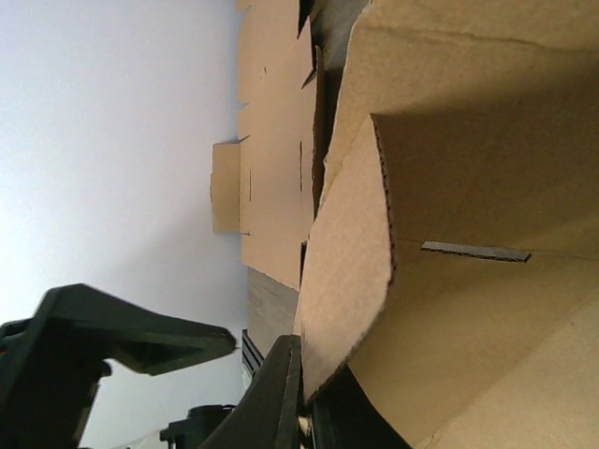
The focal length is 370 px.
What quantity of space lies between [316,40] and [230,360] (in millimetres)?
634

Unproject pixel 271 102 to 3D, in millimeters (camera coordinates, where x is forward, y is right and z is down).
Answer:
(536, -38, -179)

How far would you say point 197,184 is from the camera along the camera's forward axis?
2.402ft

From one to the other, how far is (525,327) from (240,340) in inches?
26.89

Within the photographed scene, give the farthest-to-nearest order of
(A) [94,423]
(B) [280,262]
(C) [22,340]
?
(A) [94,423]
(B) [280,262]
(C) [22,340]

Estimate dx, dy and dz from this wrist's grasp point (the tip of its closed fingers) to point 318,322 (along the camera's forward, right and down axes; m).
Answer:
(-0.015, 0.003, -0.013)

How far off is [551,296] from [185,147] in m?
0.687

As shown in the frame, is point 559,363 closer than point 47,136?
Yes

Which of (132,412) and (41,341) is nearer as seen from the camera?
(41,341)

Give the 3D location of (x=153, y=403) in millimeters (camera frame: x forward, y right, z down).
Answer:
(713, -285, 353)

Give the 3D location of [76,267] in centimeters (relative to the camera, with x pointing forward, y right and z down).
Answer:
(65.9, -40.3, 7.9)

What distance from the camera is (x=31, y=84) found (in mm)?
627

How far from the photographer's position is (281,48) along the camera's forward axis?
19.32 inches

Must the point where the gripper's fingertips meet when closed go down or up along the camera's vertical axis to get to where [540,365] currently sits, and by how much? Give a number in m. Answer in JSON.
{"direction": "down", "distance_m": 0.029}

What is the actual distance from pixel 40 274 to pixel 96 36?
0.441 m

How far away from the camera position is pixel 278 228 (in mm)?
515

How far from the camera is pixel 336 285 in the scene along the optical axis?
3.09 inches

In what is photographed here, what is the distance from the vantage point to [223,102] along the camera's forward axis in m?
0.744

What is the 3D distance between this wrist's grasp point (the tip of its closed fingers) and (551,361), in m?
0.128

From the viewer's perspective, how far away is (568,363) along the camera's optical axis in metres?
0.152

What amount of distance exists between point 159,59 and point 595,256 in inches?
29.75

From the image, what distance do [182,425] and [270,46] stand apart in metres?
0.521

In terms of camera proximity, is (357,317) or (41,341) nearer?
(357,317)

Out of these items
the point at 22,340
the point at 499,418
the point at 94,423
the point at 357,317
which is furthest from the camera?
the point at 94,423

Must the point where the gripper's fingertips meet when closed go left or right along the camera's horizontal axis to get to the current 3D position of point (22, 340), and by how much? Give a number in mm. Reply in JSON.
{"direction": "left", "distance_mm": 117}

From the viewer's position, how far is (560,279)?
5.45 inches

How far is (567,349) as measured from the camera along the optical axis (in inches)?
5.99
